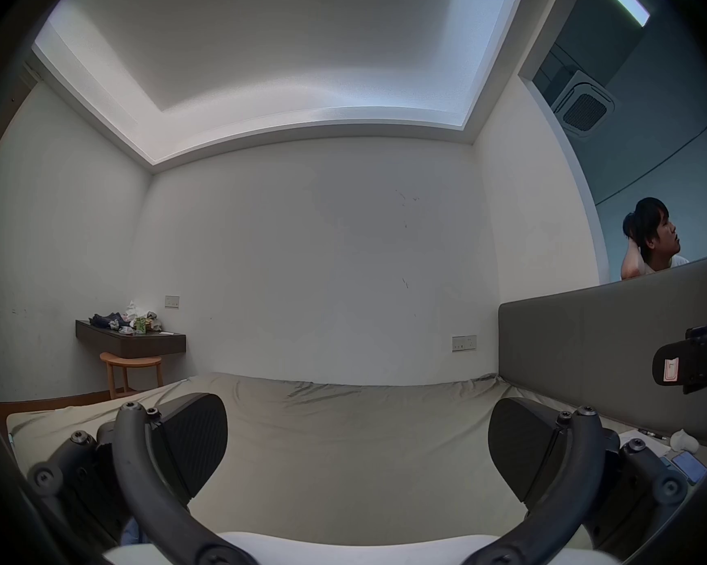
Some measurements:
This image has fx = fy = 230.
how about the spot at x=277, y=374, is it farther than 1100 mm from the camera yes
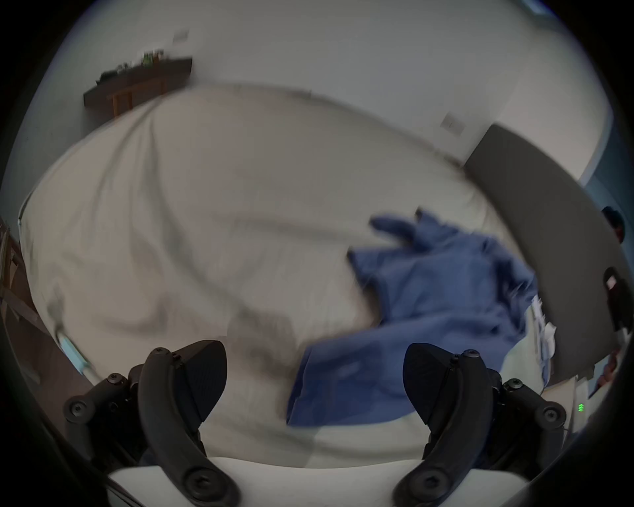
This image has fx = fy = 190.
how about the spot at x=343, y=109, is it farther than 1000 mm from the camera no
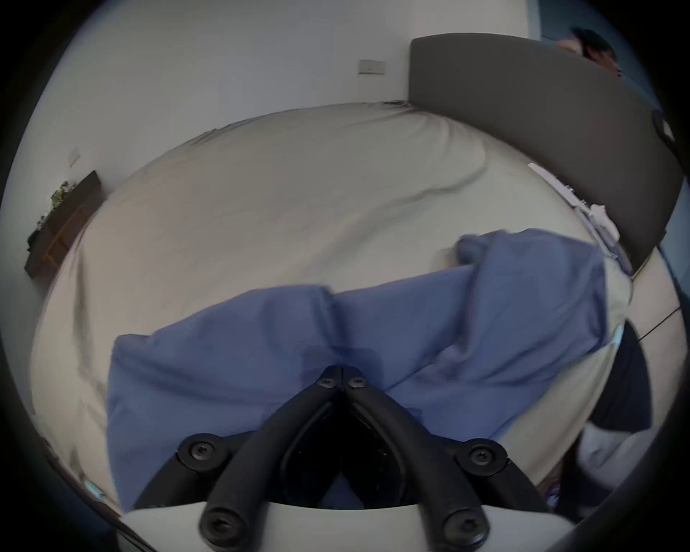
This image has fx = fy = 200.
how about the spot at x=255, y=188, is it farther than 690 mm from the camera no
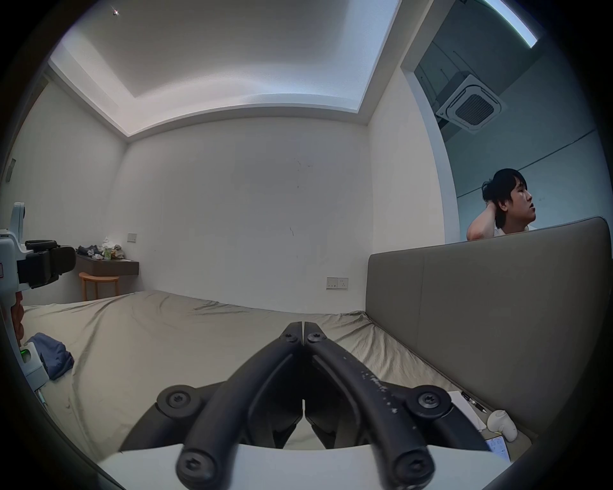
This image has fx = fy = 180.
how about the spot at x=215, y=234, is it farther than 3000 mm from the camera no
